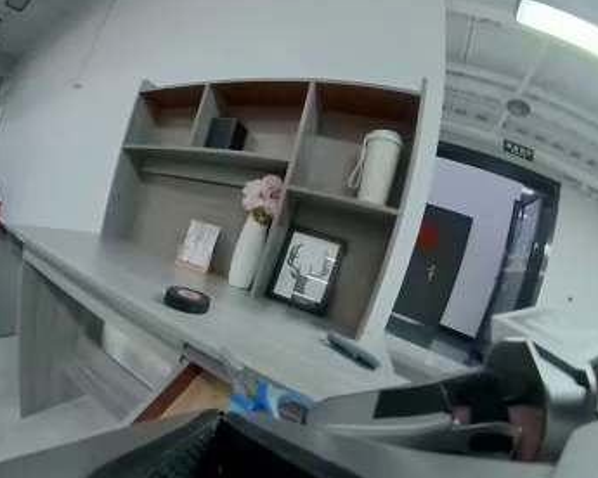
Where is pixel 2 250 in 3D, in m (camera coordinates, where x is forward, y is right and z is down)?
(1.149, -2.159, -0.016)

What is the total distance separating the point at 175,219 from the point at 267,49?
2.214 feet

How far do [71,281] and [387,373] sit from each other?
1.994 ft

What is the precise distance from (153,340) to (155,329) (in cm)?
1.9

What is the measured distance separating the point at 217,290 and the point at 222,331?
24.0 centimetres

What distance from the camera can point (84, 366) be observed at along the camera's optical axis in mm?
591

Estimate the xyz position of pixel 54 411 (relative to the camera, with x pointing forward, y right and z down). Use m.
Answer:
(0.552, -0.874, 0.642)

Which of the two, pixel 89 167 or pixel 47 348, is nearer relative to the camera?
pixel 47 348

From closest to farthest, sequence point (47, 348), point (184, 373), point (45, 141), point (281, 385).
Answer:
point (281, 385) → point (184, 373) → point (47, 348) → point (45, 141)

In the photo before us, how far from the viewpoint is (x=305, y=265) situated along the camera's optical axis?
2.250 ft

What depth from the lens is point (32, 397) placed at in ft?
1.573

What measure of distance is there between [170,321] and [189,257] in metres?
0.448

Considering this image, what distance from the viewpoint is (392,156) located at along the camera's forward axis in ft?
2.030

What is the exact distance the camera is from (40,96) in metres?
1.466

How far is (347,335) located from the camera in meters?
0.556

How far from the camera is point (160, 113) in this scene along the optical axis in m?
0.879

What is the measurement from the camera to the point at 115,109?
1072 mm

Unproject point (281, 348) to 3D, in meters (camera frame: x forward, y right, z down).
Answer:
(0.343, -0.018, 0.150)

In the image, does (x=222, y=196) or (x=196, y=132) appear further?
(x=222, y=196)

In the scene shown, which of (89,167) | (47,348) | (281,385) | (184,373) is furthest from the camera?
(89,167)

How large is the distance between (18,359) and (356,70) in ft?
4.478

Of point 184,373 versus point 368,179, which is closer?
point 184,373

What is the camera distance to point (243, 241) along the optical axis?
672mm
